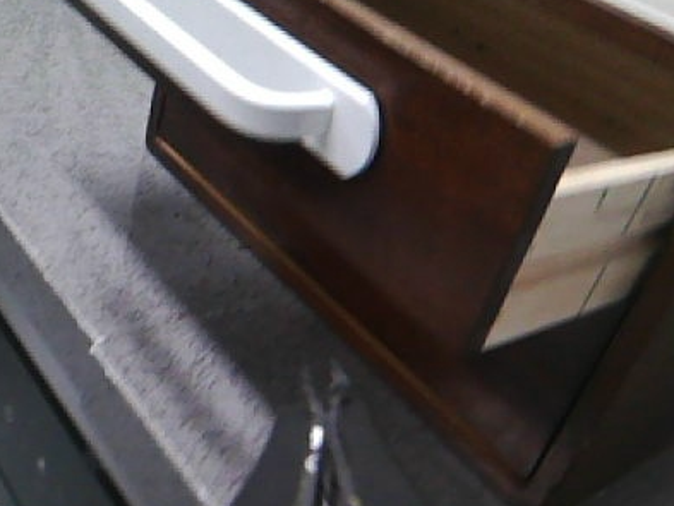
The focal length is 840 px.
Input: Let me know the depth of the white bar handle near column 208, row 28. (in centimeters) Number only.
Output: 31.3
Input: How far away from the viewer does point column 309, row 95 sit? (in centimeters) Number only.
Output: 26.2
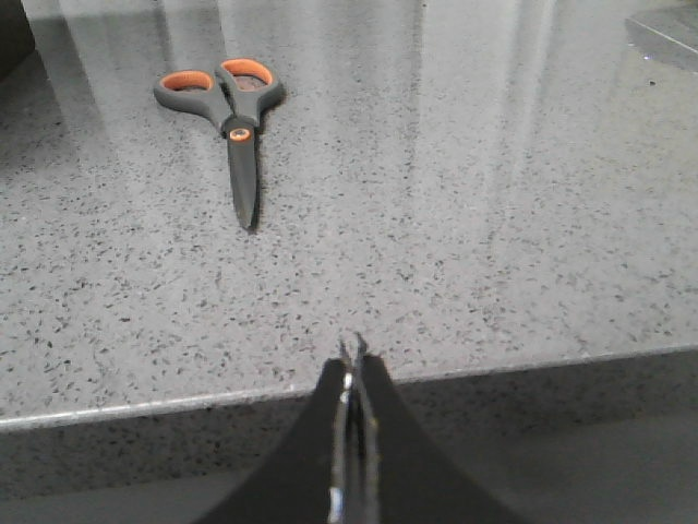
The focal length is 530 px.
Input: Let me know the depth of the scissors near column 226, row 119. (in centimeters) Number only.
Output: 30.2
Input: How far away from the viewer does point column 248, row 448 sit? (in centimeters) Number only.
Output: 17.0
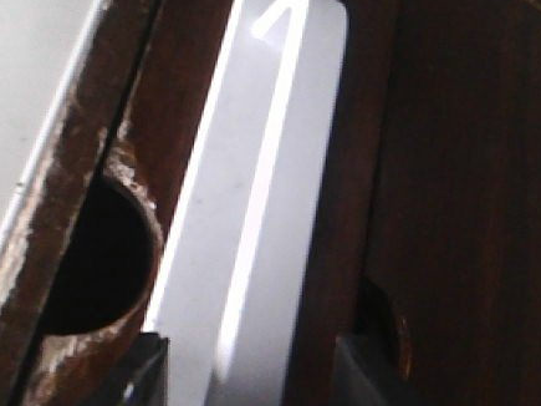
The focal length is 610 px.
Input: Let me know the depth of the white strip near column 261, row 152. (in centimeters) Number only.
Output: 14.6
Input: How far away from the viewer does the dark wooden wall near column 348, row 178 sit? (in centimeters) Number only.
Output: 18.0
